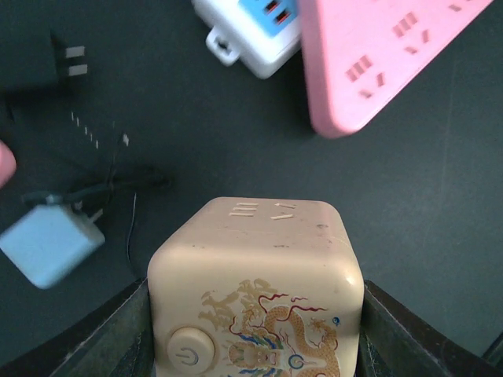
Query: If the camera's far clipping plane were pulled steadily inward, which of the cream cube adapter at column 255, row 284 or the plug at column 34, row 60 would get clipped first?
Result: the plug
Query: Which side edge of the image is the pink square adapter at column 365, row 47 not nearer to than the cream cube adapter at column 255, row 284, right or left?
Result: left
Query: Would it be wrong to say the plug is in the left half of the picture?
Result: no
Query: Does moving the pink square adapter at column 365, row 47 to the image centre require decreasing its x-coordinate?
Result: yes
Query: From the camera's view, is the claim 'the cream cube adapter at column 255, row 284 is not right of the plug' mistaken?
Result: yes
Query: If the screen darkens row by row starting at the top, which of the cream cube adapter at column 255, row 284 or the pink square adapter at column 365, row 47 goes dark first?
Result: the pink square adapter
